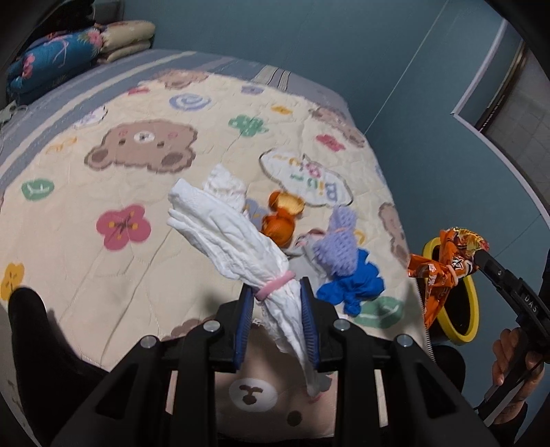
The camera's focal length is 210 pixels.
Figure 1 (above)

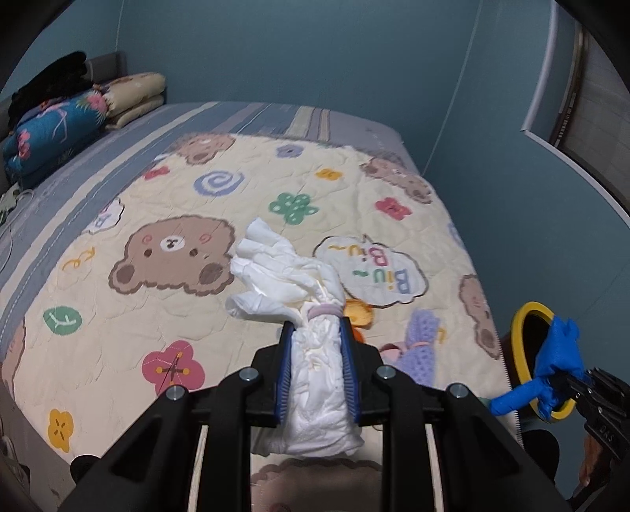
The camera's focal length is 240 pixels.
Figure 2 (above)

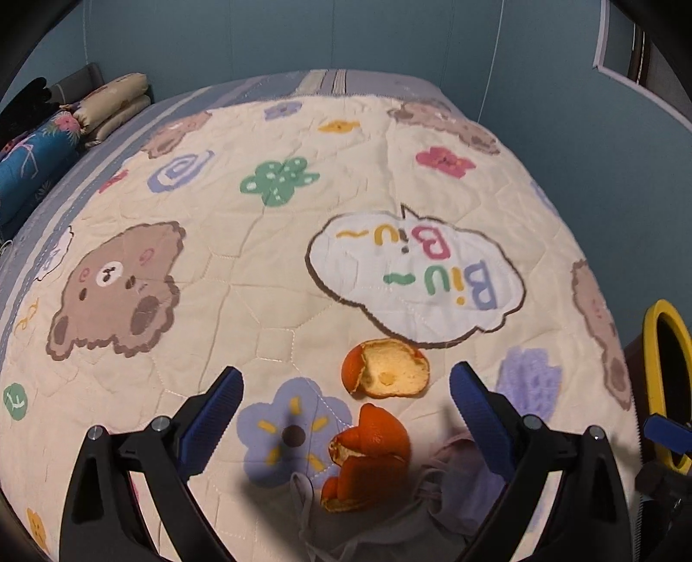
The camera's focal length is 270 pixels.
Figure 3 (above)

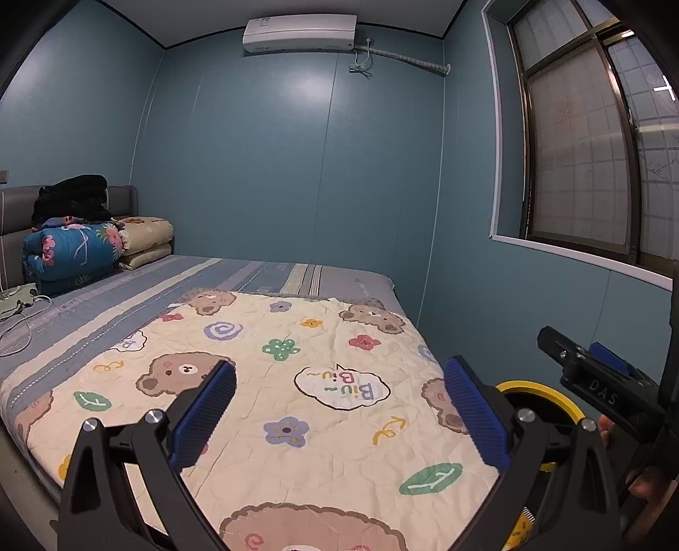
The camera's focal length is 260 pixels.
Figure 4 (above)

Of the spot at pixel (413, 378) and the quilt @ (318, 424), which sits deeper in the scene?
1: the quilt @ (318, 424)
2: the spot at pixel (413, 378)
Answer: 2
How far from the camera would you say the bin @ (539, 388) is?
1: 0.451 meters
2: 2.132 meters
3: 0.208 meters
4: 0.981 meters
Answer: 1
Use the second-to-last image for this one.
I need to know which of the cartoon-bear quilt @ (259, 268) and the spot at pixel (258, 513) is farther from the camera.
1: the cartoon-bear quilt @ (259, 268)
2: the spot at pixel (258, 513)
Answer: 1
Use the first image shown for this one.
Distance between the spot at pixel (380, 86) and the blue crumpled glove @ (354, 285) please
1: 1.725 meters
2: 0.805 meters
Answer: 1
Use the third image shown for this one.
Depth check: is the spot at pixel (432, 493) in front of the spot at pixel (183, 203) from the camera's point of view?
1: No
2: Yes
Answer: 2
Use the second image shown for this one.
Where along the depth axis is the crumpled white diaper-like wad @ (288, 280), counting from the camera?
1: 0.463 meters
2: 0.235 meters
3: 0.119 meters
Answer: 3
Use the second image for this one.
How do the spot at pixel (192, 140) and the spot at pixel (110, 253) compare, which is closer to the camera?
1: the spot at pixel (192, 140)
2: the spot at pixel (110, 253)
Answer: 2
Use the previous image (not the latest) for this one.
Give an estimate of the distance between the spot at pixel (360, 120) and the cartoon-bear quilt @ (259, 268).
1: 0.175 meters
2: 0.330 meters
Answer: 2
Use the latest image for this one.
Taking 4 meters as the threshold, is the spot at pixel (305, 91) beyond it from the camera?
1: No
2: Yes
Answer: 1
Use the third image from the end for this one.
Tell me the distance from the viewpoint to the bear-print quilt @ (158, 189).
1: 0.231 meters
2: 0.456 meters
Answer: 2
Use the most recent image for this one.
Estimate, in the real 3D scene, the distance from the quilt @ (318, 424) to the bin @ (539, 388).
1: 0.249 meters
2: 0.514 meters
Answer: 2
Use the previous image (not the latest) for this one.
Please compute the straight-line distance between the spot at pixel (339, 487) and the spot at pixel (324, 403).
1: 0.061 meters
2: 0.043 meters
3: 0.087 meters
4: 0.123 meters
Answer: 1
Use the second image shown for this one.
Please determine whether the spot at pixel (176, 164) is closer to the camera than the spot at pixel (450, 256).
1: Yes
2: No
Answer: 2
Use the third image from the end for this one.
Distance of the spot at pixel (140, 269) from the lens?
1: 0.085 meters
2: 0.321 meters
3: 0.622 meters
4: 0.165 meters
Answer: 2
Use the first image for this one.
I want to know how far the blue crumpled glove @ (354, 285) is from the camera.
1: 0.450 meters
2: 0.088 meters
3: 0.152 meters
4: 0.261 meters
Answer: 4
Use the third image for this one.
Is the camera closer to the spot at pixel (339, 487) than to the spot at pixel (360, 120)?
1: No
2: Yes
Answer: 2
